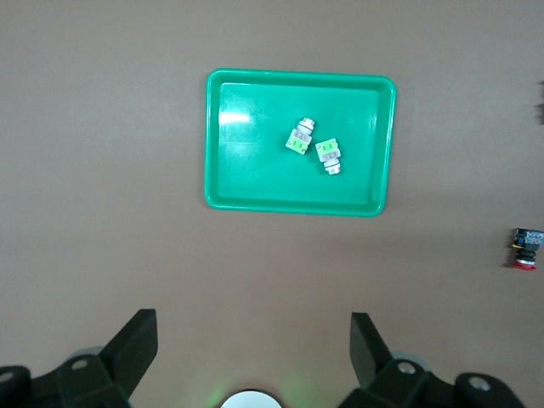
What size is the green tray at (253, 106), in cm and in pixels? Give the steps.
True span ~ 33.5 cm
Edges: (207, 138), (390, 147)
Span in pixels = sqrt((390 - 207)**2 + (147 - 138)**2) = 183 px
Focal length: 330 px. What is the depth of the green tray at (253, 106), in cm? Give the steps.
Depth = focal length * true span / span in pixels = 330 * 33.5 / 183 = 60.4 cm
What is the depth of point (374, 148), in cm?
61.8
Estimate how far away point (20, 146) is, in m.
0.625
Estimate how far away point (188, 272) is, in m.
0.668
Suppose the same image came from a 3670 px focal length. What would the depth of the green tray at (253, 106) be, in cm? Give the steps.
Depth = focal length * true span / span in pixels = 3670 * 33.5 / 183 = 671.8 cm
